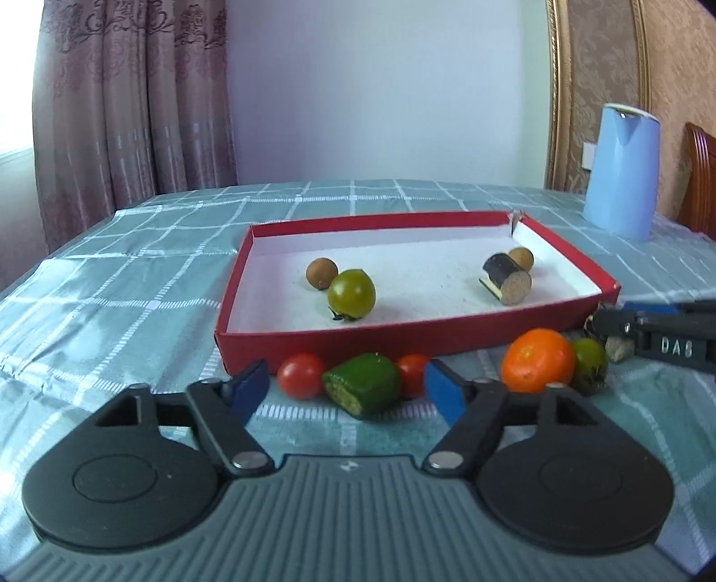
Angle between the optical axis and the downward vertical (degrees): 60
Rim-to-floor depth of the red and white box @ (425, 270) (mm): 31
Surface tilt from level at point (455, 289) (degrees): 1
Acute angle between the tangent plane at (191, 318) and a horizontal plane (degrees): 0
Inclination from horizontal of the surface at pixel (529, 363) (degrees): 50
